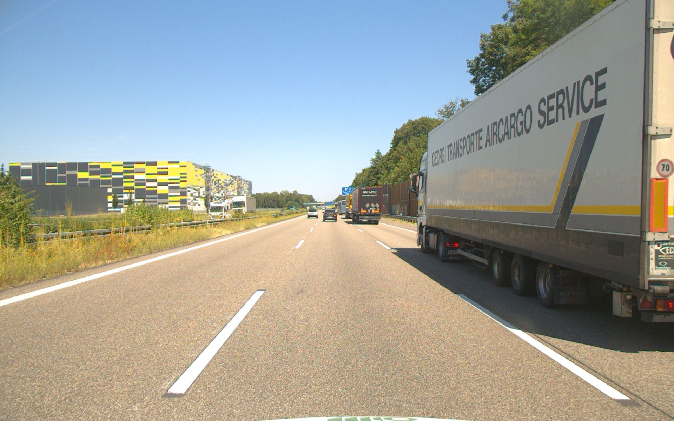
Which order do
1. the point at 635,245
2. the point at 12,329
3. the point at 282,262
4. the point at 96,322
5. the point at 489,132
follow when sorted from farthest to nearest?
the point at 282,262
the point at 489,132
the point at 96,322
the point at 12,329
the point at 635,245

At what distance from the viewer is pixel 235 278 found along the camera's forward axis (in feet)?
40.3

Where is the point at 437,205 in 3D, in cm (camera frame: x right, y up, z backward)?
(298, 6, -1776)

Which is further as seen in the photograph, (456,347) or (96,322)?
(96,322)

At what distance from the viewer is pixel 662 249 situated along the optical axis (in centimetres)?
593

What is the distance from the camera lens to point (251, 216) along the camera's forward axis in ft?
171

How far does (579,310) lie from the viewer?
8.16 m

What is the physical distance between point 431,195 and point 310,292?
32.5ft

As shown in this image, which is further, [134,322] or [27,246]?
[27,246]

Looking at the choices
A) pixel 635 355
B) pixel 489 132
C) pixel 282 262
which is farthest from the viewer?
pixel 282 262

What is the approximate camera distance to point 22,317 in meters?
7.84

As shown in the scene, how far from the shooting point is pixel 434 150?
60.1 ft

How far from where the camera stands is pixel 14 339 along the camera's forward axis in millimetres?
6543

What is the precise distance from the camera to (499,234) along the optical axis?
37.7 feet

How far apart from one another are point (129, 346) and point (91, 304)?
3192mm

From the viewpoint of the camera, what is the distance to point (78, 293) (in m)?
9.98

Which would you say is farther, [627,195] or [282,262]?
[282,262]

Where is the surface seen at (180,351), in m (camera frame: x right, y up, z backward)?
(-1.70, -1.45, -5.96)

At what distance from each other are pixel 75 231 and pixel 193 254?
388 centimetres

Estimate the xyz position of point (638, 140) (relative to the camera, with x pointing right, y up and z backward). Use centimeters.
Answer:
(330, 71, -633)

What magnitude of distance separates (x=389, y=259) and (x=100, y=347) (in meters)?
11.9

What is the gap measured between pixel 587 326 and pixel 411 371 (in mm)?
3421

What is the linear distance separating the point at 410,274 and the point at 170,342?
308 inches
